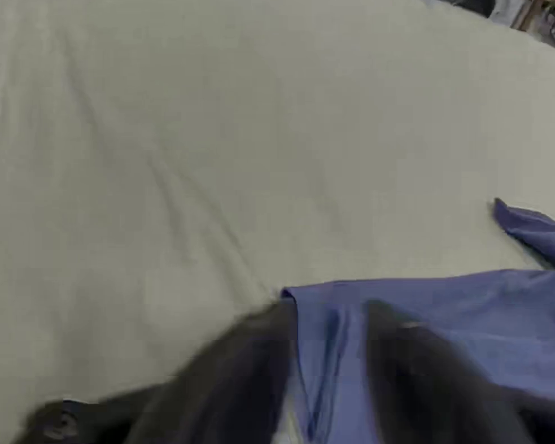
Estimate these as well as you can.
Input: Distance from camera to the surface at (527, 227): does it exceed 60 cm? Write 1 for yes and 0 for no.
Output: 0
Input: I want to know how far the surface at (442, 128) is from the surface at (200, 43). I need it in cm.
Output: 30.3 cm
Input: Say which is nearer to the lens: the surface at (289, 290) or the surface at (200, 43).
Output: The surface at (289, 290)
